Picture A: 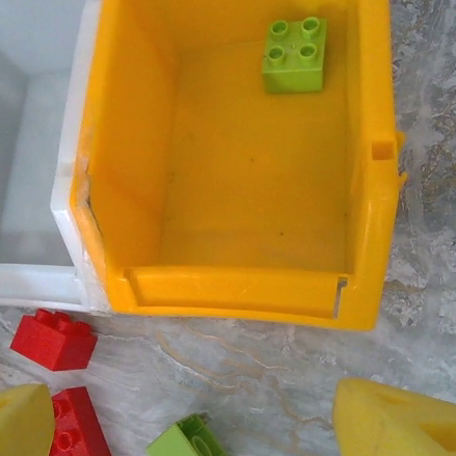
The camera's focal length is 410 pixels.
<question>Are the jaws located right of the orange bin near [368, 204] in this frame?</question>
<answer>No.</answer>
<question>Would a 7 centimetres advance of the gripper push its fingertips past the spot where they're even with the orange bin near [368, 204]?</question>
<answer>Yes.</answer>
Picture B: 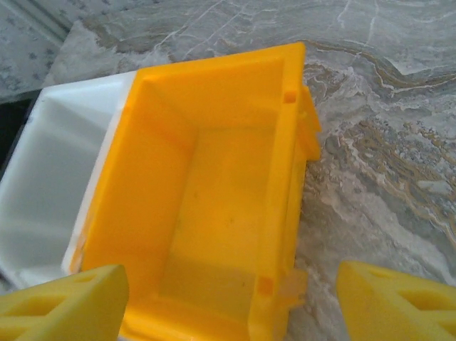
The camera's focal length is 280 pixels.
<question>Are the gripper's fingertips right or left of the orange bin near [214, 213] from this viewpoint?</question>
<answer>right</answer>
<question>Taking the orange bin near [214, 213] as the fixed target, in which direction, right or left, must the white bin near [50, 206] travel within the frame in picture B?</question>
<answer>right</answer>
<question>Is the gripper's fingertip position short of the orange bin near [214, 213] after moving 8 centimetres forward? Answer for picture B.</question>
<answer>Yes.</answer>
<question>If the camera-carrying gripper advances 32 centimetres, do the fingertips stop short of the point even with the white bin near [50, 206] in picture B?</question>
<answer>No.</answer>
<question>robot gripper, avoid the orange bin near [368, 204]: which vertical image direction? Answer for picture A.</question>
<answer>down</answer>
